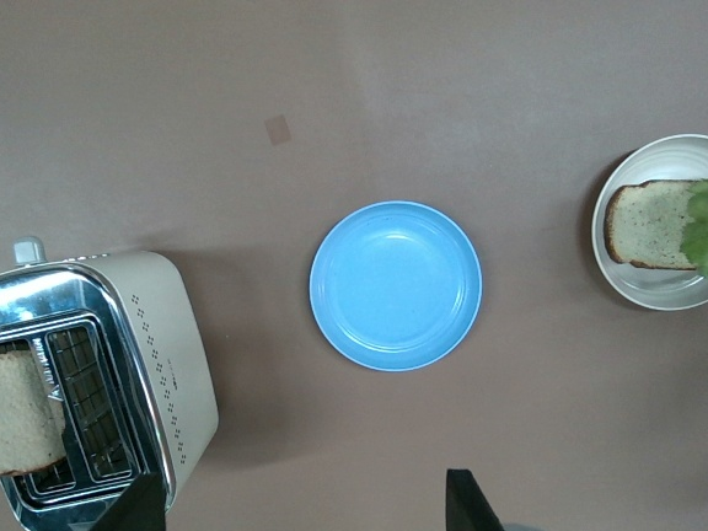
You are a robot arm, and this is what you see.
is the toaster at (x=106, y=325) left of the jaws Yes.
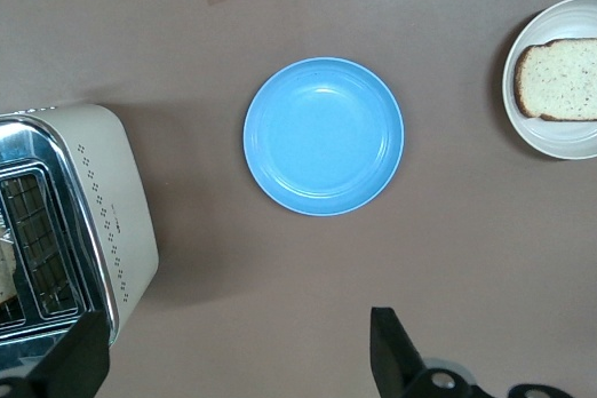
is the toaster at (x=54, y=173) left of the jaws Yes.
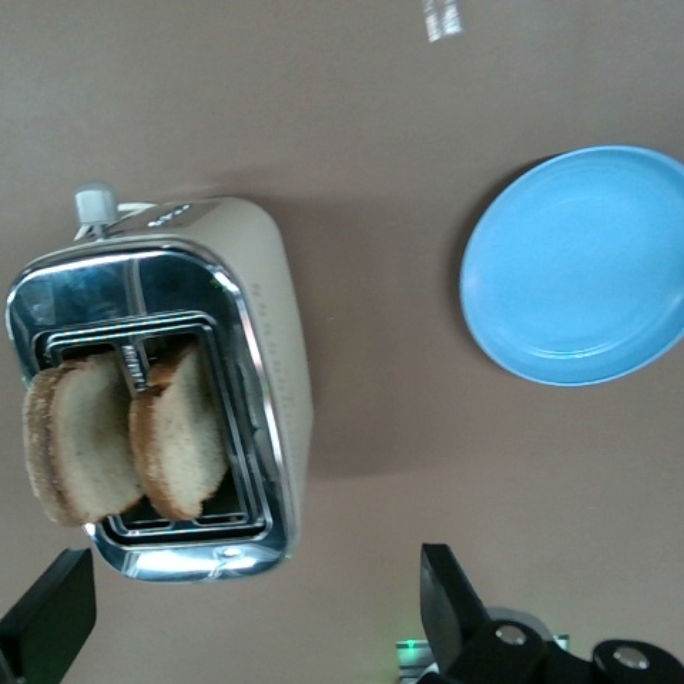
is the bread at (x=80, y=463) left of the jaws Yes.
